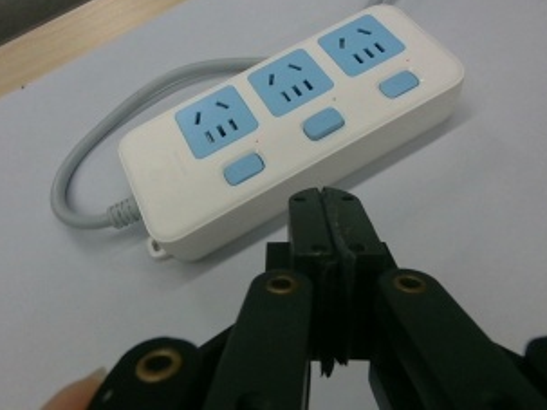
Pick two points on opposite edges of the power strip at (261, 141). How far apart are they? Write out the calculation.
Physical size ≈ 16.4 cm
Opposite edges: (140, 208), (440, 45)
Size in pixels = √((440 - 140)² + (208 - 45)²) = 341 px
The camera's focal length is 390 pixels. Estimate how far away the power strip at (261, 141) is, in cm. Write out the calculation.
Depth = focal length · physical size / size in pixels = 390 · 16.4 / 341 = 18.8 cm
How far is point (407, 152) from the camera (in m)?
0.204
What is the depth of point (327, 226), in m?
0.093
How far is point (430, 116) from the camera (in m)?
0.194
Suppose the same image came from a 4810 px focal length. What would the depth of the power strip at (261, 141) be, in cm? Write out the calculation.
Depth = focal length · physical size / size in pixels = 4810 · 16.4 / 341 = 231.3 cm
